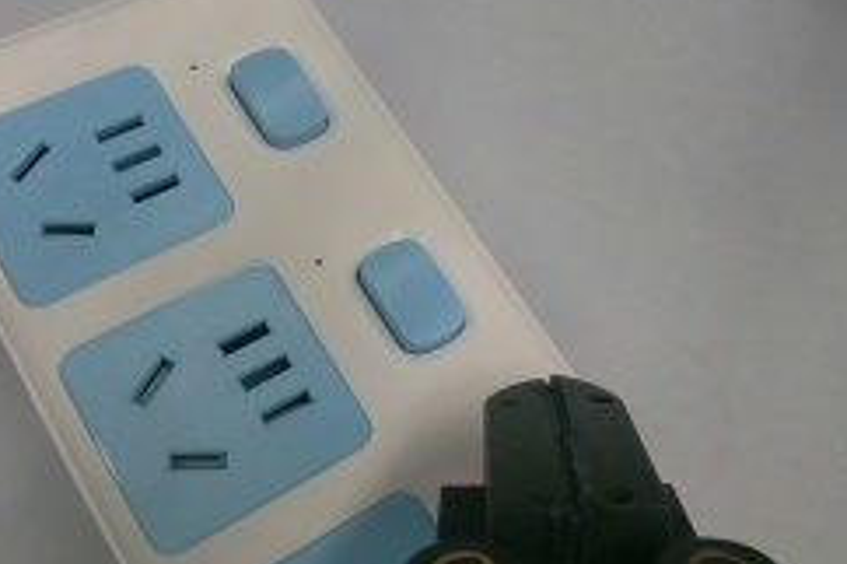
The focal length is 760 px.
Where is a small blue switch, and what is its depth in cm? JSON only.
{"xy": [271, 85], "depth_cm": 12.6}
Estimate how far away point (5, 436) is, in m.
0.133
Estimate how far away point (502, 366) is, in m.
0.117
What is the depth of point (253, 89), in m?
0.125
